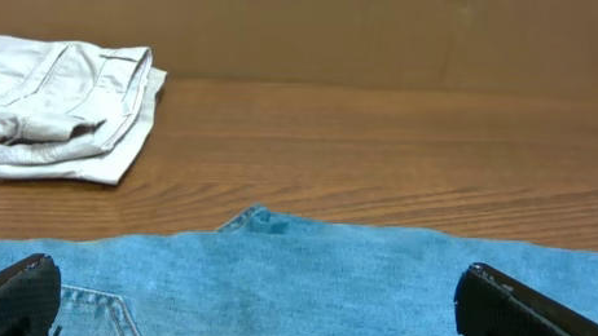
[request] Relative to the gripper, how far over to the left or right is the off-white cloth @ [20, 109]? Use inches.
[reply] That's 9.4 in to the left.
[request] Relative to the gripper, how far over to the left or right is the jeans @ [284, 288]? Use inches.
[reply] That's 0.7 in to the right.
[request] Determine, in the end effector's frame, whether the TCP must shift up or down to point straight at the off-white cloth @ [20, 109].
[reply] It's down.
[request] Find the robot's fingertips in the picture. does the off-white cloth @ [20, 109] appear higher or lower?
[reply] The off-white cloth @ [20, 109] is higher in the picture.
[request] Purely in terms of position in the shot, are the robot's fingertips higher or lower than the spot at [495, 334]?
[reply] In the shot, the robot's fingertips appear higher than the spot at [495, 334].
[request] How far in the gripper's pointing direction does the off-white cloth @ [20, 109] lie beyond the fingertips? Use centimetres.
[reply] 30.8 cm forward.
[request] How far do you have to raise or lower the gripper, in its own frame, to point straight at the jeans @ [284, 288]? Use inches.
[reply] It's 6.4 in down in the gripper's frame.
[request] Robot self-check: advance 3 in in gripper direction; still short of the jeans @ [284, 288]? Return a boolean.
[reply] true
